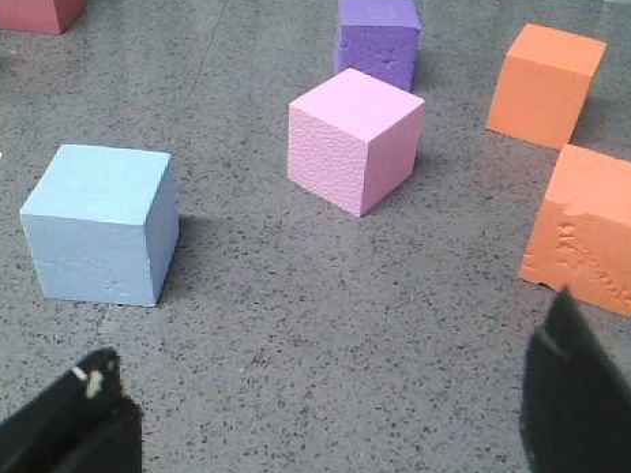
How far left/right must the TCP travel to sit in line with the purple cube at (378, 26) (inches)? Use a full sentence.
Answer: The sideways correction needed to align the end effector with the purple cube at (378, 26) is 1.7 inches to the right.
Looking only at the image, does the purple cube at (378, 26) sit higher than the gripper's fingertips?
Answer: Yes.
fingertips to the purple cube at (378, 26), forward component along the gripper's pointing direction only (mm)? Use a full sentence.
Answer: The approach-axis offset between the TCP and the purple cube at (378, 26) is 415 millimetres.
